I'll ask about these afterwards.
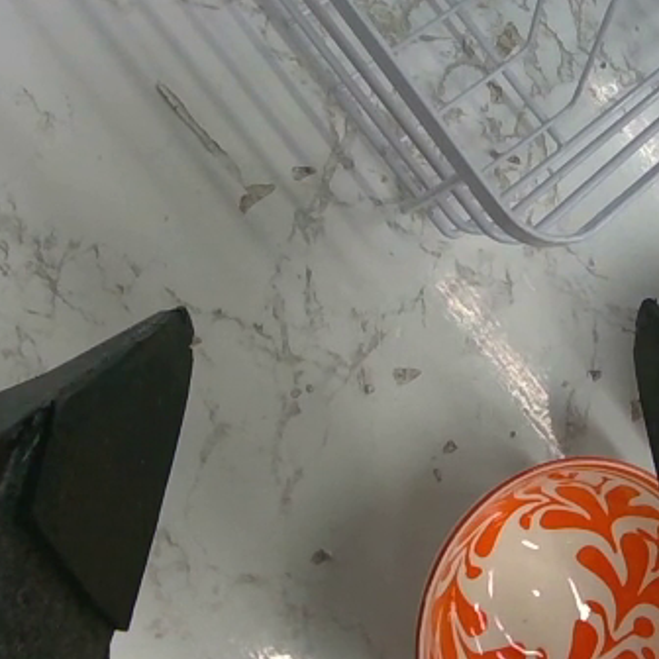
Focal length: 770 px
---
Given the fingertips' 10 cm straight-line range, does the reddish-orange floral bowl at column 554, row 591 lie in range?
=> no
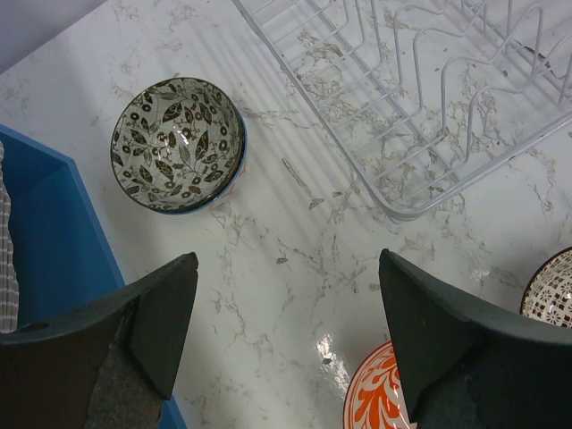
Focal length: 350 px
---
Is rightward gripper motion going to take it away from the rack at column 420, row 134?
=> no
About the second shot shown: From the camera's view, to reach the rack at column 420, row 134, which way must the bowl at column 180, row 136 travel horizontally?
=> right
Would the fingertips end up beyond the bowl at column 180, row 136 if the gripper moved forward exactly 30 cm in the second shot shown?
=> yes
